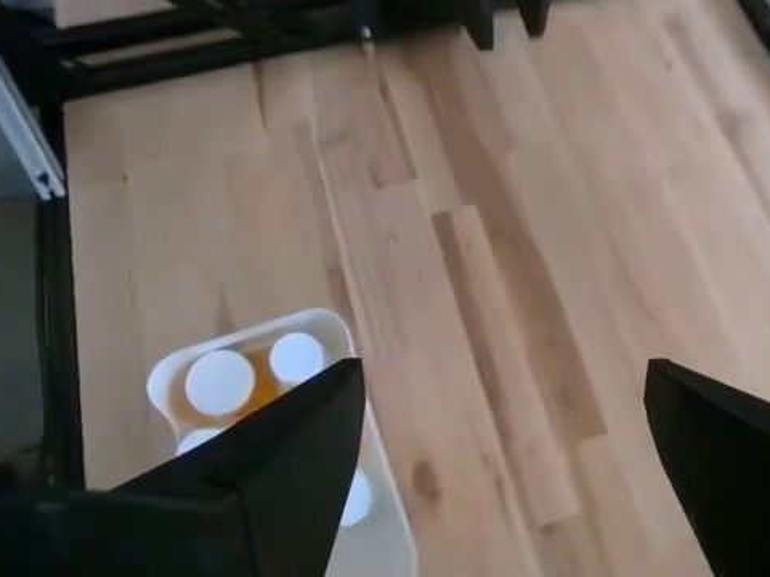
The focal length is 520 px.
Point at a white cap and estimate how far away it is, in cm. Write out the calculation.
Location: (220, 377)
Edge pixels: (194, 407), (244, 358)
Size in pixels = sqrt((244 - 194)^2 + (407 - 358)^2) = 70 px
Real size: about 4.6 cm
Distance from the camera = focal length * real size / size in pixels = 520 * 4.6 / 70 = 34.2 cm
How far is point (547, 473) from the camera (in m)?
0.41
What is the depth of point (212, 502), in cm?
5.4
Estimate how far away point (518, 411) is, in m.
0.43
